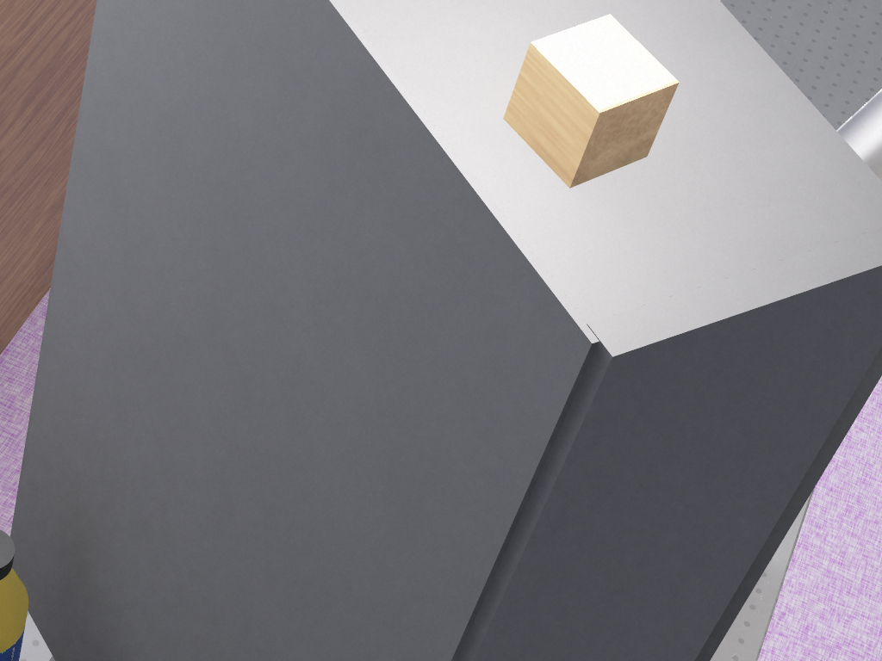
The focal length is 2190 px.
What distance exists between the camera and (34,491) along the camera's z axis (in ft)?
4.479

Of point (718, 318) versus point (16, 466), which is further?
point (16, 466)

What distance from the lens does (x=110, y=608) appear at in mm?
1308

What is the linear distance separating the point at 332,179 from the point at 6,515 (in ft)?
4.953

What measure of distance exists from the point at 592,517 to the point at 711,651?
240mm

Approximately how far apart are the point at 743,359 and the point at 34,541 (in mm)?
655

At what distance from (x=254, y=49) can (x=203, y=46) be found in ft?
0.162

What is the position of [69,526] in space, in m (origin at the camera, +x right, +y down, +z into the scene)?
(-0.226, 0.119, 1.330)

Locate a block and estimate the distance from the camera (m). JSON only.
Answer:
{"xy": [589, 100], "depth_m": 0.835}

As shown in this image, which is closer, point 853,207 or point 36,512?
point 853,207

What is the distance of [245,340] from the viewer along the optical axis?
1.055 meters

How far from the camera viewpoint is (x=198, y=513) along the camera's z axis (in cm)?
115.9

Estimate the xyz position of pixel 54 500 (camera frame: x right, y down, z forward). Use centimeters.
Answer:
(-23.7, 10.4, 134.0)

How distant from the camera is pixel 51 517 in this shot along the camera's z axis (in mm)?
1353

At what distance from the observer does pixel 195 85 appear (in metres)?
1.028

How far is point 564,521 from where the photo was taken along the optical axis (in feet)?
2.942

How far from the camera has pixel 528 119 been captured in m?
0.867

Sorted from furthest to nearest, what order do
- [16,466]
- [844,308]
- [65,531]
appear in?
[16,466]
[65,531]
[844,308]
